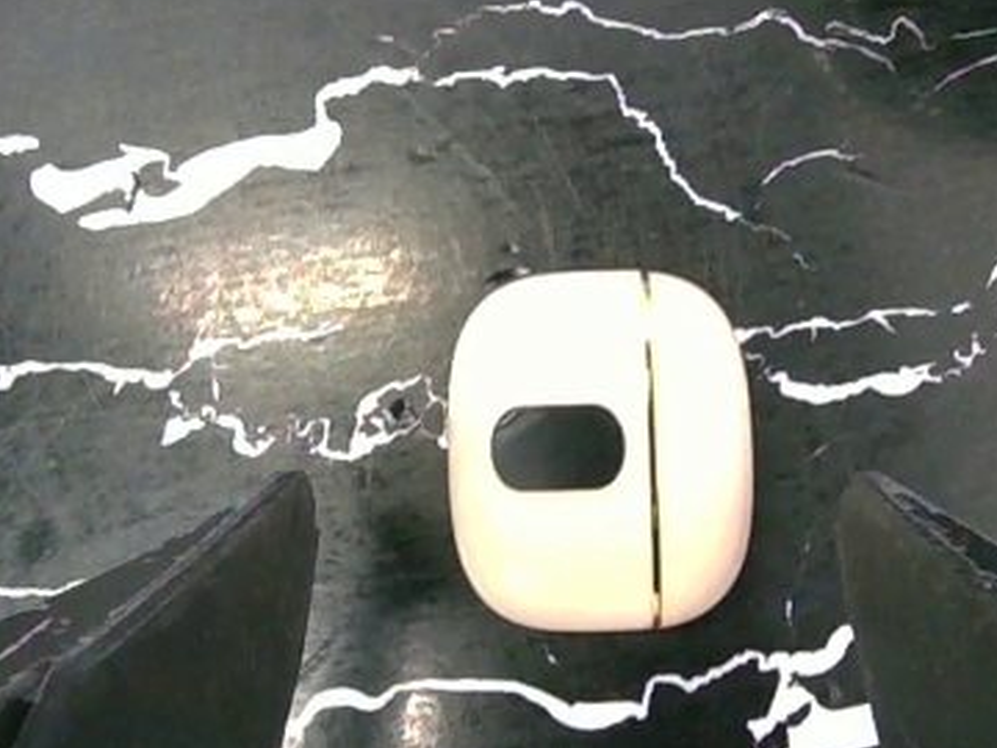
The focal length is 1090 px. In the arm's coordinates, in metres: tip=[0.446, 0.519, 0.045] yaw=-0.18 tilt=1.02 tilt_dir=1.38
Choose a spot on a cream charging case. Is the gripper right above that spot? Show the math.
Cream charging case: pixel (599, 386)
Going straight down, the gripper lands at: (568, 491)
Offset right in the picture ≈ 0.004 m
Offset up in the picture ≈ 0.015 m
Picture right, in the arm's axes = (cos(yaw), sin(yaw)) = (cos(-0.18), sin(-0.18)) = (0.984, -0.179)
Picture up, in the arm's axes = (-sin(yaw), cos(yaw)) = (0.179, 0.984)
Move = offset right × picture right + offset up × picture up = 0.004 × (0.984, -0.179) + 0.015 × (0.179, 0.984) = (0.007, 0.014) m
Target = tip + move = (0.446, 0.519) + (0.007, 0.014) = (0.453, 0.533) m
Length of the move = √(0.007² + 0.014²) = 0.016 m
Lined up (within 0.02 m)? 0.016 < 0.02, so yes
